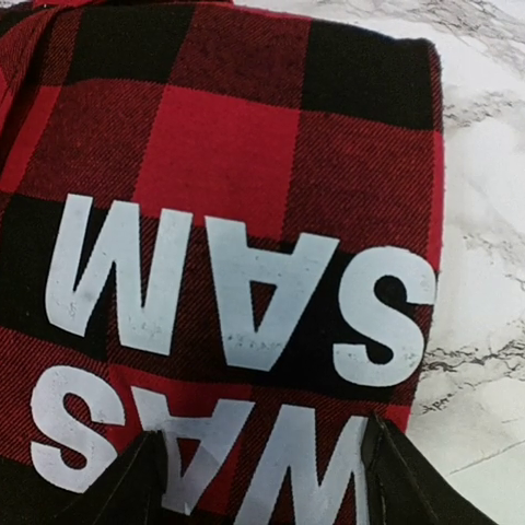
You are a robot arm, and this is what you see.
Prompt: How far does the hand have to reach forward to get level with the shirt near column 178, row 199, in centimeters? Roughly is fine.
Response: 3 cm

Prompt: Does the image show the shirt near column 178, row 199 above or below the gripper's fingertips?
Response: Above

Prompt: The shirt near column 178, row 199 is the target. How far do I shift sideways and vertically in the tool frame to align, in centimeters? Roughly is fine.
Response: 2 cm left, 6 cm up

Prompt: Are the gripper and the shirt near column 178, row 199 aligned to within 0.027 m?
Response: No

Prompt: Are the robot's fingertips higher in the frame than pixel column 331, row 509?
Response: Yes

